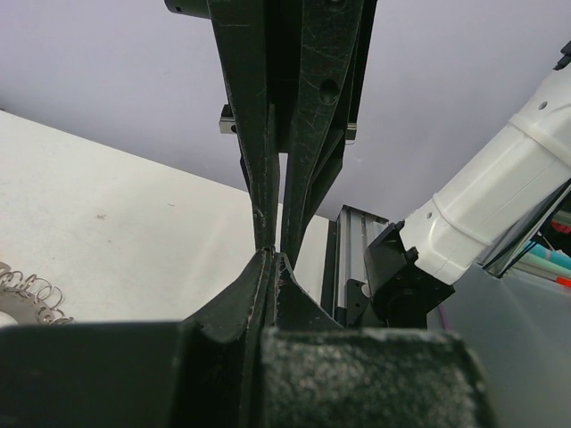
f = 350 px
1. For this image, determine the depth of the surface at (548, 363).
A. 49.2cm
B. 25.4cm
A.
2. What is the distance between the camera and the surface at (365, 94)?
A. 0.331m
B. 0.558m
B.
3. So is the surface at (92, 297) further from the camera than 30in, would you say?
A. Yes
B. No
B.
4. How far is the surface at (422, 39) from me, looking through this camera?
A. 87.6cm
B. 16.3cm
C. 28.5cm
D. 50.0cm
D.
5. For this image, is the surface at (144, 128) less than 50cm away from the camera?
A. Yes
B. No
B.
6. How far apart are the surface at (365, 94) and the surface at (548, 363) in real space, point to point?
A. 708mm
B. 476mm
B.
